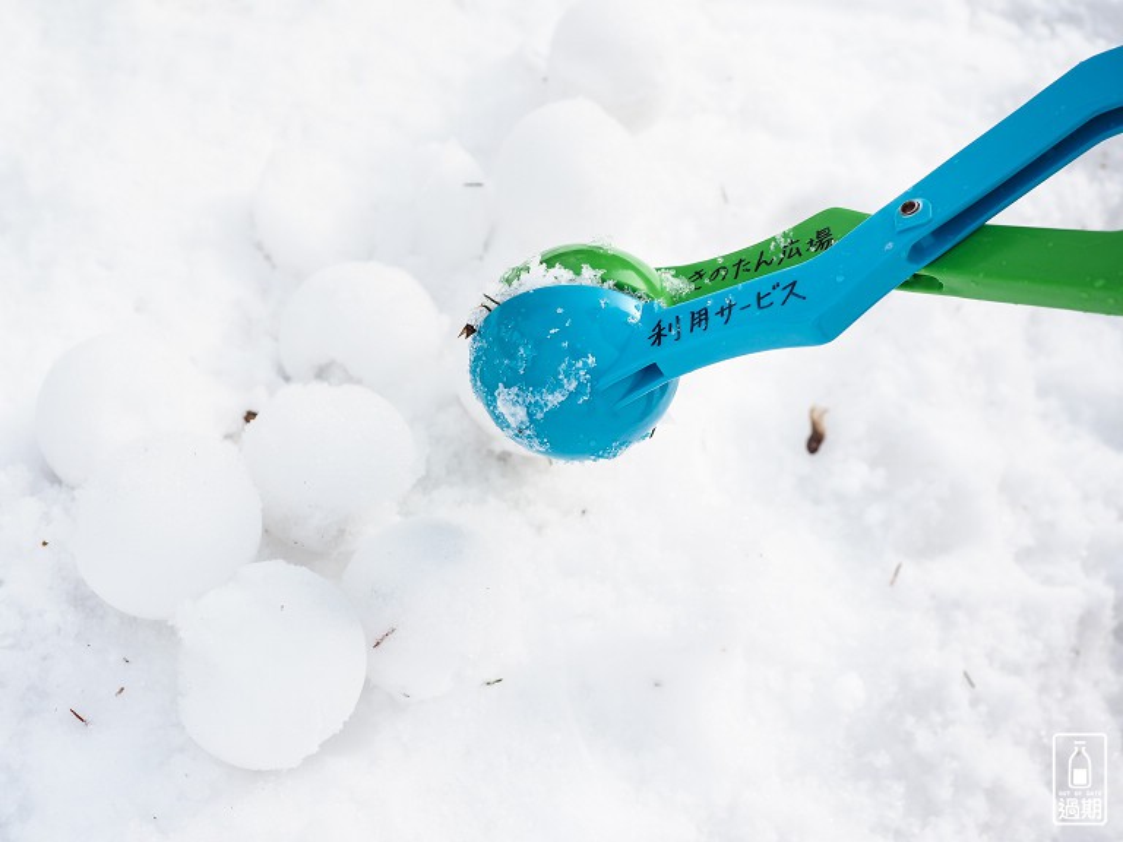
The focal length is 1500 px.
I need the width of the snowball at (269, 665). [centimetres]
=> A grasp on the snowball at (269, 665) requires a jaw opening of about 6.9 centimetres.
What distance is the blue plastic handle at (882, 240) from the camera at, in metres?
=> From the lens, the blue plastic handle at (882, 240) is about 0.496 metres away.
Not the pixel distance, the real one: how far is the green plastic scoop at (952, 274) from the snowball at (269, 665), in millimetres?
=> From the green plastic scoop at (952, 274) to the snowball at (269, 665) it is 268 millimetres.
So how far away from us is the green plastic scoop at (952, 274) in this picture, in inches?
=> From the lens, the green plastic scoop at (952, 274) is about 19.7 inches away.
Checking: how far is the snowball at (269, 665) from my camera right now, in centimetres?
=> The estimated depth of the snowball at (269, 665) from the camera is 52.1 centimetres.
